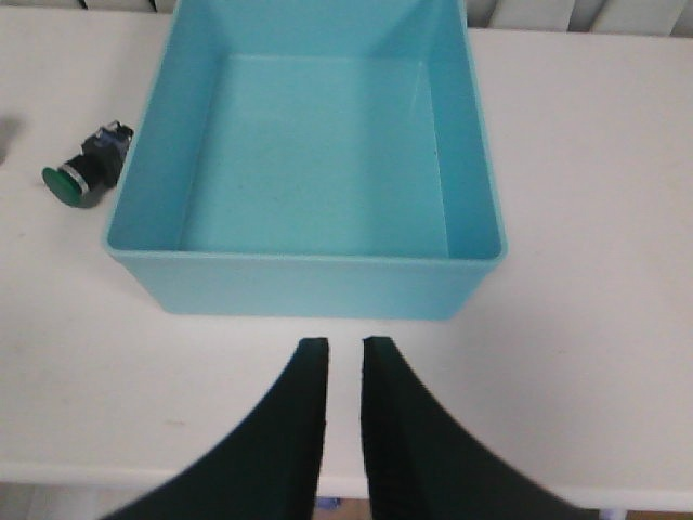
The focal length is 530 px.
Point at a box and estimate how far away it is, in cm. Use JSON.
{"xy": [306, 176], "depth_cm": 46.5}
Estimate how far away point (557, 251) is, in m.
0.439
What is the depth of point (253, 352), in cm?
38.4
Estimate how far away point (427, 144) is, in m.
0.489
